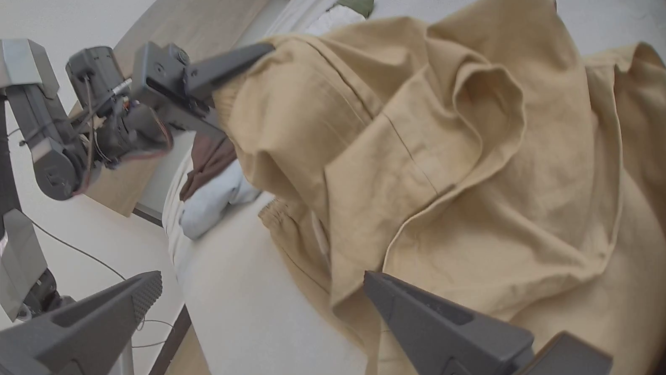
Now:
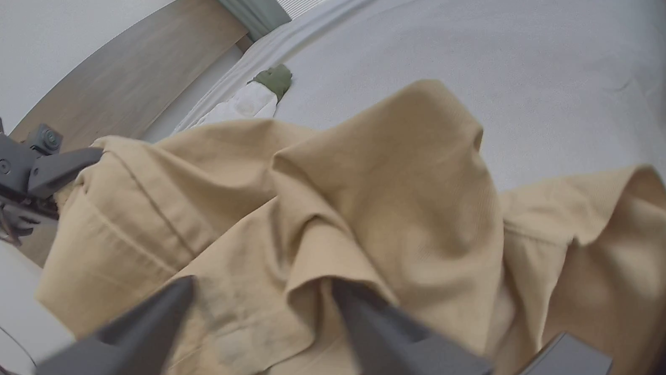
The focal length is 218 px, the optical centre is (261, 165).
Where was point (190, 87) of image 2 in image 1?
[246, 32]
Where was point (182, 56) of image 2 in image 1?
[234, 2]
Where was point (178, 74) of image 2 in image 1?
[233, 19]
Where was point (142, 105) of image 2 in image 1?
[203, 53]
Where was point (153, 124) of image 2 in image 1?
hidden
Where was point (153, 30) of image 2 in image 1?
out of view
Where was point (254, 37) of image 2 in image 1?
out of view
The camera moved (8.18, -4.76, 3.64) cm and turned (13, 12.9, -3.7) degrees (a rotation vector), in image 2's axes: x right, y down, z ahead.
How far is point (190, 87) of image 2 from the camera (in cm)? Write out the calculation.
In image 1: (246, 32)
Lens distortion: too large to triangulate
Depth ≈ 99.2 cm
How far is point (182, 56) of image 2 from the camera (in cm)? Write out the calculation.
In image 1: (234, 2)
Lens distortion: too large to triangulate
Depth ≈ 92.8 cm
